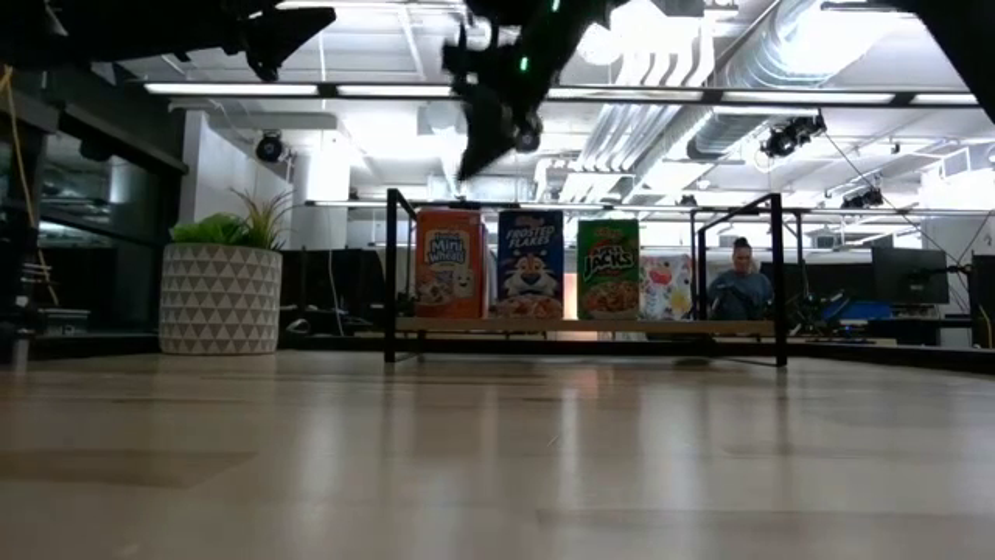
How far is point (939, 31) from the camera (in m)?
0.421
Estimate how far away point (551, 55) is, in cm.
49.7
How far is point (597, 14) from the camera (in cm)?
46.6
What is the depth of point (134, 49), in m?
0.439
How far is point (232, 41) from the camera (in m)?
0.464
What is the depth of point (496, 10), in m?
0.502
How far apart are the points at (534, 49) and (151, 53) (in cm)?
34.4
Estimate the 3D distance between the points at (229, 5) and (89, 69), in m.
0.126
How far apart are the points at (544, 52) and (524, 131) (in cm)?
13.7
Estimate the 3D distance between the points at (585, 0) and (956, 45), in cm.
30.5
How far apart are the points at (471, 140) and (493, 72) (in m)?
0.070
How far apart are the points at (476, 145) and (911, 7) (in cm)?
39.9
